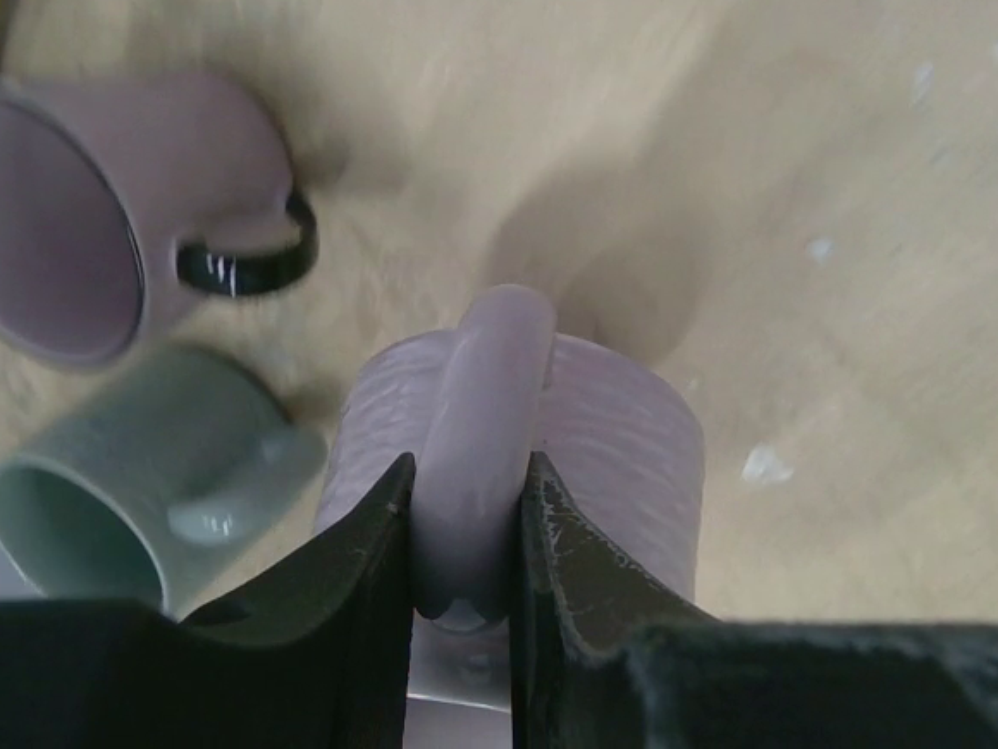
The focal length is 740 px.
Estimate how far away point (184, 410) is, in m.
0.303
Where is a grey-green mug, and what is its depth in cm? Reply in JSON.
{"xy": [155, 481], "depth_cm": 27.7}
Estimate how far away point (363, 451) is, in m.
0.160
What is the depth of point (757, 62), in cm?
21.3
